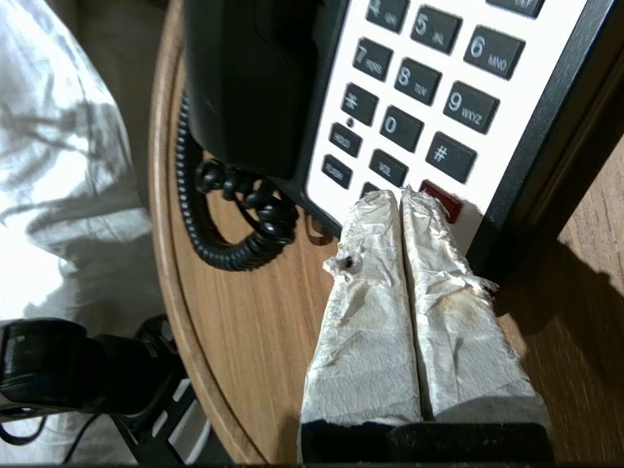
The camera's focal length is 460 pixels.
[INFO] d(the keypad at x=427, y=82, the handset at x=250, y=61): 6.4 centimetres
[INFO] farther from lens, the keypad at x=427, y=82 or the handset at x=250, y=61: the handset
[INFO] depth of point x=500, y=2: 11.0 centimetres
